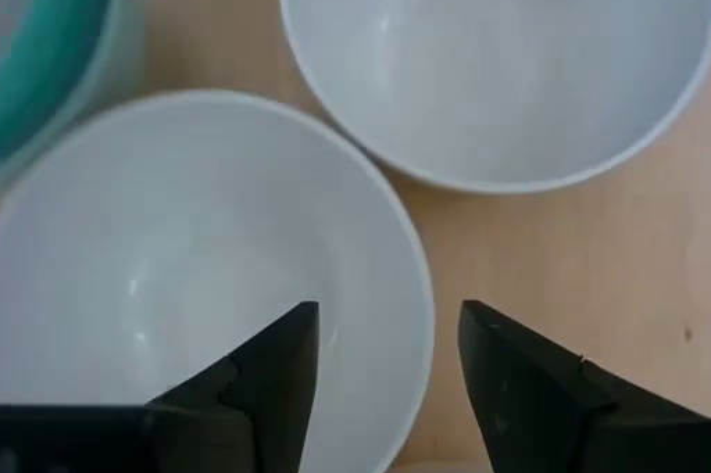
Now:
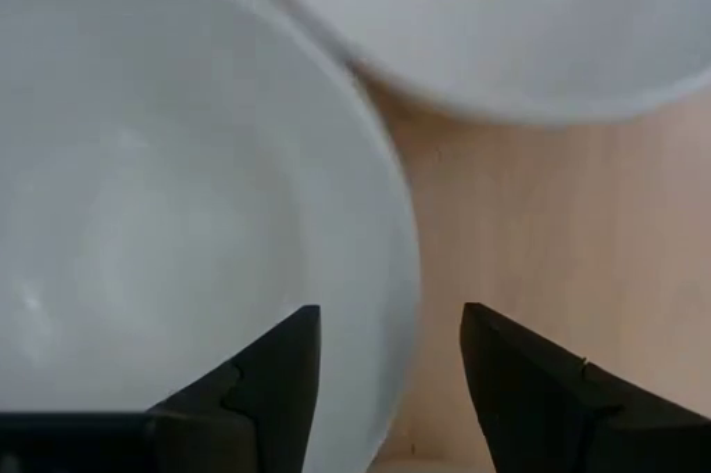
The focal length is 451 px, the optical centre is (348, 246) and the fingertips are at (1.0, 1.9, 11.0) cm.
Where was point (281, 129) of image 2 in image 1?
[327, 211]
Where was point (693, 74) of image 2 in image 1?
[626, 148]
